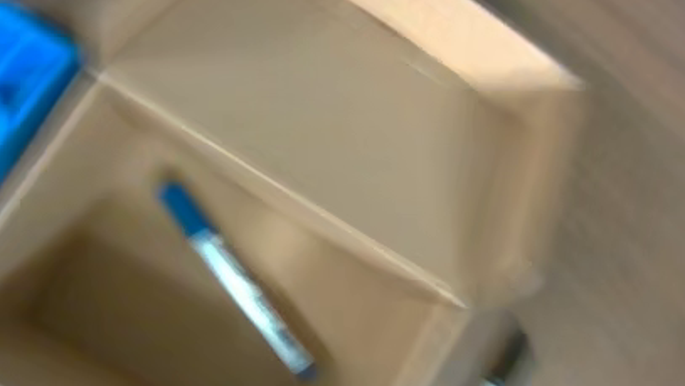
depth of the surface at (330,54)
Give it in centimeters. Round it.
Approximately 29 cm.
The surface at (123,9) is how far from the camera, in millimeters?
Its depth is about 244 mm.
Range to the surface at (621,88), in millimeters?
Depth: 381 mm.
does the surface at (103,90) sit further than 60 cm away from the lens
No.
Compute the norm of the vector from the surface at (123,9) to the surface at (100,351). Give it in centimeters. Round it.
Roughly 19 cm.
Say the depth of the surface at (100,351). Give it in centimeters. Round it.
The depth is 31 cm.
